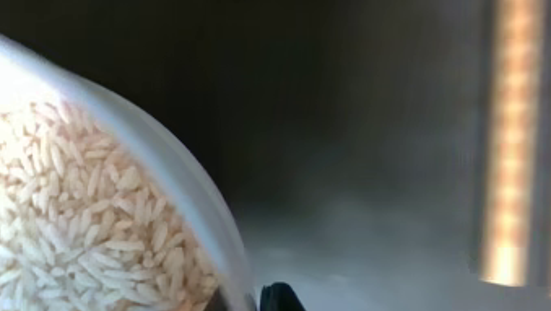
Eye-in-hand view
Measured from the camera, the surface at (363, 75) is 13.7 centimeters away.
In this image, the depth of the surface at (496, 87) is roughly 14.1 centimeters.
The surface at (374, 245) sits 14.3 centimeters from the camera.
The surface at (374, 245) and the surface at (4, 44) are 10.8 centimeters apart.
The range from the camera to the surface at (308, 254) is 14.1 centimeters.
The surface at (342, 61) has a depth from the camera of 13.6 centimeters.
